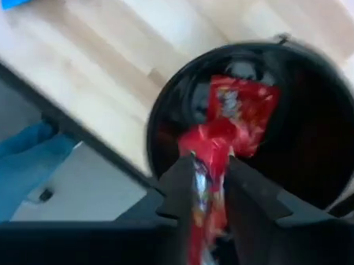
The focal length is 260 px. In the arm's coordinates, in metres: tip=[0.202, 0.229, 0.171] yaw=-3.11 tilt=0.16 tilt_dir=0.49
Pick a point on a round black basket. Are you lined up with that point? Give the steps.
Round black basket: at (333, 156)
Spot straight below the gripper: (224, 73)
Offset right in the picture ≈ 0.084 m
Offset up in the picture ≈ -0.037 m
Picture right, in the arm's axes = (cos(yaw), sin(yaw)) = (cos(-3.11), sin(-3.11)) = (-1.000, -0.032)
Picture up, in the arm's axes = (-sin(yaw), cos(yaw)) = (0.032, -1.000)
Move = offset right × picture right + offset up × picture up = 0.084 × (-1.000, -0.032) + (-0.037) × (0.032, -1.000) = (-0.085, 0.034) m
New position = tip + move = (0.202, 0.229) + (-0.085, 0.034) = (0.117, 0.263) m
Distance to move = √((-0.085)² + 0.034²) = 0.092 m
Lined up (within 0.02 m)? 0.092 ≥ 0.02, so no
